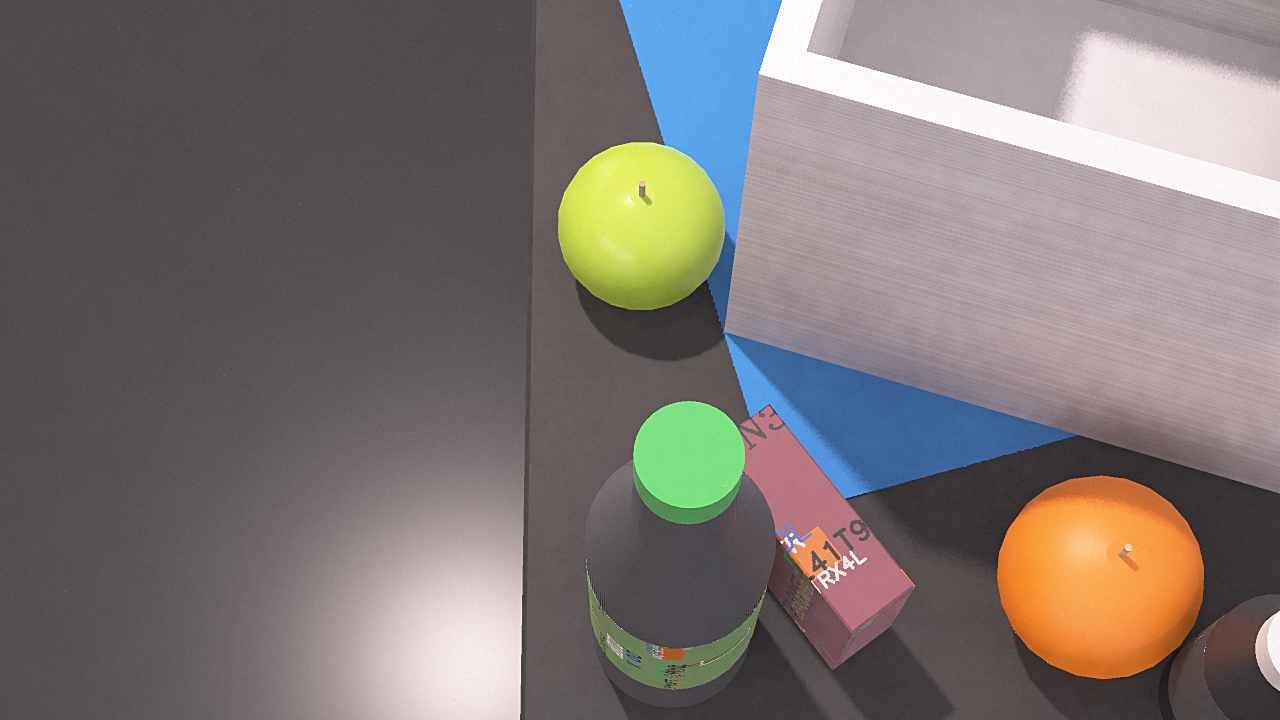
Estimate, in the real 3D scene, the distance from the bottle seen at 678,559 to the box seen at 820,546. I need it in cm. Answer in JSON. Answer: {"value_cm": 12.3}
Estimate, in the real 3D scene, the distance from the point at 5,664 to the point at 415,311. I need it in cm. Answer in JSON. Answer: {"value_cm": 42.2}
Estimate, in the real 3D scene, the distance from the point at 771,367 to the point at 15,493. I need it in cm. Answer in JSON. Answer: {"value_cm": 96.5}
Estimate, in the real 3D scene, the distance from the point at 893,390 to the point at 905,442. I need it in cm. Answer in JSON. Answer: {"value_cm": 2.2}
How far away does the point at 936,388 sit from the point where this was shot, in cm? Answer in JSON. Answer: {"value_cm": 77.5}
Is the point at 771,367 nearer to the point the photo was taken from than the bottle seen at 678,559? Answer in JSON. Answer: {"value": false}
The point at 905,442 is less than 40cm from camera, true? Answer in JSON. Answer: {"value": false}
